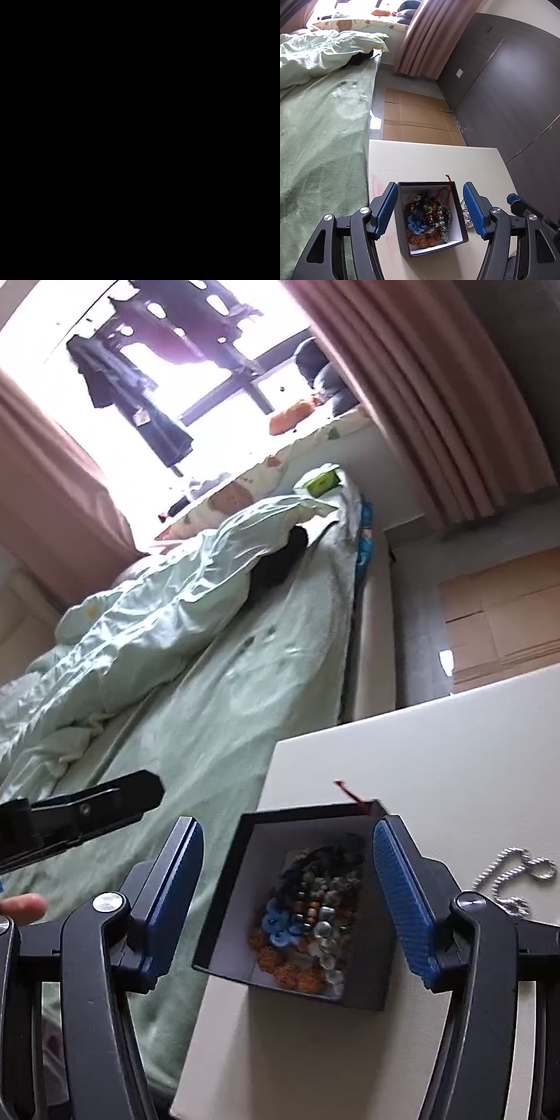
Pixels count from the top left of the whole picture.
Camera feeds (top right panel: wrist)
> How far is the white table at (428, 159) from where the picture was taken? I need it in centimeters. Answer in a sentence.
The white table at (428, 159) appears at a camera distance of 30.7 cm.
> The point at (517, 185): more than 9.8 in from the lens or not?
Yes.
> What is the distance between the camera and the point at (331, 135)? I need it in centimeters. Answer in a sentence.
The depth of the point at (331, 135) is 25.1 cm.
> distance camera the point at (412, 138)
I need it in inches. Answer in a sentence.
The point at (412, 138) lies at roughly 36.6 in from the camera.
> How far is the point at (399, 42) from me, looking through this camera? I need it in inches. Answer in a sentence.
Relative to the camera, the point at (399, 42) sits at a depth of 47.4 in.
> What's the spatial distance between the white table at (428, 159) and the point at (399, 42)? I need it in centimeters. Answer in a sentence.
distance from the white table at (428, 159) to the point at (399, 42) is roughly 149.5 cm
